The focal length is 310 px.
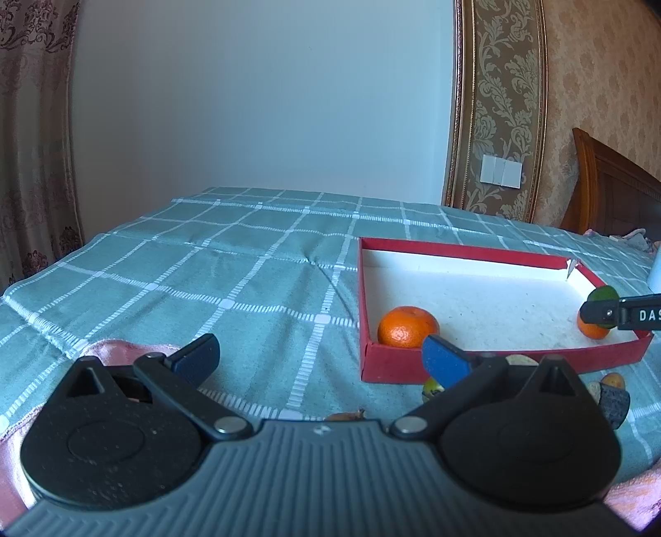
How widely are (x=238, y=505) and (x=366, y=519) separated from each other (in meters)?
0.02

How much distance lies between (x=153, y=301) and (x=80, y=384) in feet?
0.70

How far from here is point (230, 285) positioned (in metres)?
0.30

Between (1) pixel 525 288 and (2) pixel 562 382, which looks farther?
(1) pixel 525 288

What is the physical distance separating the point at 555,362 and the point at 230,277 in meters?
0.30

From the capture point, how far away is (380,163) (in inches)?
34.38

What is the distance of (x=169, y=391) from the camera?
0.07 metres

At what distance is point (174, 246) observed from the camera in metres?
0.38

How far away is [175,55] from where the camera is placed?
706mm

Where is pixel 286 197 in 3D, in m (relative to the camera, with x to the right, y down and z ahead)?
(-0.074, -0.140, 0.660)

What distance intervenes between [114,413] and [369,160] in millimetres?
903

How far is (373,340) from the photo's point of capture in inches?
9.20

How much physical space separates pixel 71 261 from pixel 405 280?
439 mm

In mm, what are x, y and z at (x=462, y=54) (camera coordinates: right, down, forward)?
(419, -613, 687)

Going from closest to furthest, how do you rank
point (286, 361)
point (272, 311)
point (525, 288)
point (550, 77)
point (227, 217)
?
point (286, 361)
point (272, 311)
point (525, 288)
point (227, 217)
point (550, 77)

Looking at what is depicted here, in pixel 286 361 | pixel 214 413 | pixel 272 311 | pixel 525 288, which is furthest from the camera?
pixel 525 288

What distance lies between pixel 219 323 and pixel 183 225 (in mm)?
276

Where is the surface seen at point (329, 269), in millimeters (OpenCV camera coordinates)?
(9, 9, 349)

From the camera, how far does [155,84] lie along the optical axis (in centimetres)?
73.2

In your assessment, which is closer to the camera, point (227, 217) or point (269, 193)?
point (227, 217)

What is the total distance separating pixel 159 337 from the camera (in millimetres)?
218

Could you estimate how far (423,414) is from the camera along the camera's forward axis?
0.212ft

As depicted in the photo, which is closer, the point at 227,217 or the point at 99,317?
the point at 99,317
